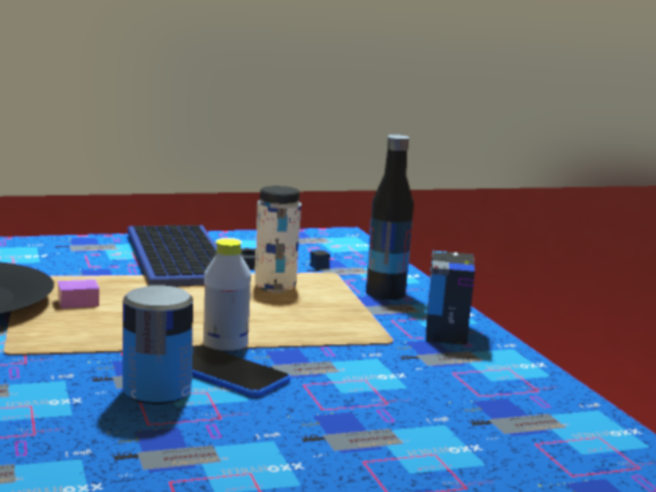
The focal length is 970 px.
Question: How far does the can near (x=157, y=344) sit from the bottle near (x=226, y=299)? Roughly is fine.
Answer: 0.17 m

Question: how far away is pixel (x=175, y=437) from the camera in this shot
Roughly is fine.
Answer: 0.94 m

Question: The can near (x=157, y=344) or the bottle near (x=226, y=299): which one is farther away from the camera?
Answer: the bottle

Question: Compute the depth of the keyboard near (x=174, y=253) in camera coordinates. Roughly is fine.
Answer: 1.50 m

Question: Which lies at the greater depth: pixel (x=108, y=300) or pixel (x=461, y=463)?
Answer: pixel (x=108, y=300)

